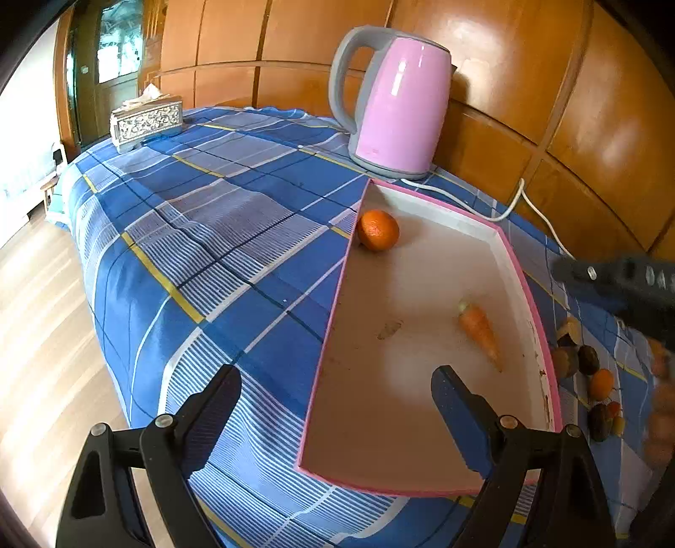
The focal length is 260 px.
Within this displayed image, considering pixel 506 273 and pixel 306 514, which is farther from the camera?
pixel 506 273

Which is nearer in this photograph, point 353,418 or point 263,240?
point 353,418

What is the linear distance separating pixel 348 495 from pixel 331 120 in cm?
69.6

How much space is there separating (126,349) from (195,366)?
0.09 m

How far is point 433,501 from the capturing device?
0.372 ft

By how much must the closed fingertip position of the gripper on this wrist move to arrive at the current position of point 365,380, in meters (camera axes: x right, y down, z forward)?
(0.019, 0.020, 0.027)

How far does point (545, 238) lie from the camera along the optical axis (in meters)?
0.39

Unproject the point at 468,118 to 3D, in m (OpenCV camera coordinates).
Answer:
(0.270, -0.355, 0.386)

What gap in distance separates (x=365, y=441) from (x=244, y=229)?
0.20 meters

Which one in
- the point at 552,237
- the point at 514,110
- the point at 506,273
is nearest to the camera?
the point at 506,273

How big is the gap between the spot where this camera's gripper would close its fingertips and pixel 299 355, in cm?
3.9

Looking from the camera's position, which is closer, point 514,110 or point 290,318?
point 290,318

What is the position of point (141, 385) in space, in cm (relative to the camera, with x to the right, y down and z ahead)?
(-15.0, 7.1, 15.0)

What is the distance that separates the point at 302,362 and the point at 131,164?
46.9 centimetres

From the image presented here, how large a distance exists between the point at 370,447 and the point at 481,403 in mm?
79

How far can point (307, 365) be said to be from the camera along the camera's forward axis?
0.523 ft

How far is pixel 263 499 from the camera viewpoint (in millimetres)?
117

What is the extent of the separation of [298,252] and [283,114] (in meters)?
0.57

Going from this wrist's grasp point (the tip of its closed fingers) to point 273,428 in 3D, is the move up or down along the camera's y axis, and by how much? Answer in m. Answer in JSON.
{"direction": "down", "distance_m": 0.044}

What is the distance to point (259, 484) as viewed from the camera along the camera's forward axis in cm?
12.1

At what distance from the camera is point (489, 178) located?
0.44m

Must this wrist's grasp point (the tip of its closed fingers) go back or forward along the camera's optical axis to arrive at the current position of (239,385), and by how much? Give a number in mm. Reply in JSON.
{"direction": "back", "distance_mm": 24}

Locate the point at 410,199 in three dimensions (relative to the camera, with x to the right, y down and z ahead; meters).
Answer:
(0.092, -0.115, 0.293)

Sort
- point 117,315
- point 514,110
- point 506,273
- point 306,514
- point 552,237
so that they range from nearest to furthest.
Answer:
point 306,514
point 117,315
point 506,273
point 514,110
point 552,237

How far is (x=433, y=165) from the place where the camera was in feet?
1.50

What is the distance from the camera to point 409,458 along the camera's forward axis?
128mm

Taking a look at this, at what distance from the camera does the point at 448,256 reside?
0.26 metres
